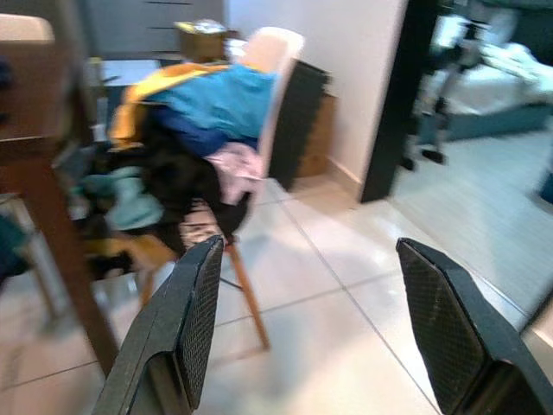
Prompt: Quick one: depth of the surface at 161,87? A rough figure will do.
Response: It's about 0.62 meters away.

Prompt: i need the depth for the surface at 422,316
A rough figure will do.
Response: I'd say 0.09 meters.

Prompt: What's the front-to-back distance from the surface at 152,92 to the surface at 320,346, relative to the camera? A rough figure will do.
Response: The surface at 320,346 is 0.28 meters farther back.

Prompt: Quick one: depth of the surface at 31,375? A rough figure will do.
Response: Maybe 0.82 meters.

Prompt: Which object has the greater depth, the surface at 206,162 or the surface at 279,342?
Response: It's the surface at 279,342.

